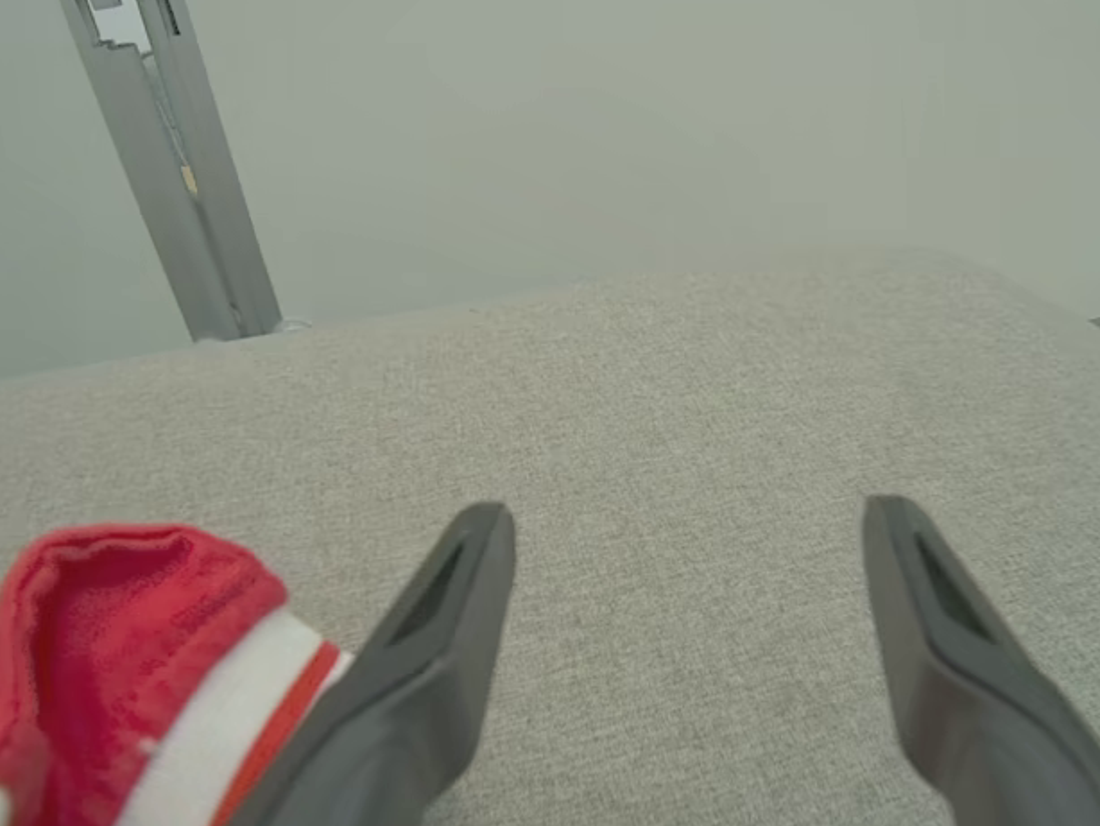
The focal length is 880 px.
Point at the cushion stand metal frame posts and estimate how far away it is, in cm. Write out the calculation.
Pixel: (137, 83)
Edge pixels: (93, 86), (202, 50)
Apparent size = sqrt((202 - 93)**2 + (86 - 50)**2) = 115 px
Actual size ~ 8.1 cm
Depth = focal length * actual size / apparent size = 880 * 8.1 / 115 = 62.0 cm
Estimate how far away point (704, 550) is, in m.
0.285
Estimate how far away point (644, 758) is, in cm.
22.5
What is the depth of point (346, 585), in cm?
27.5
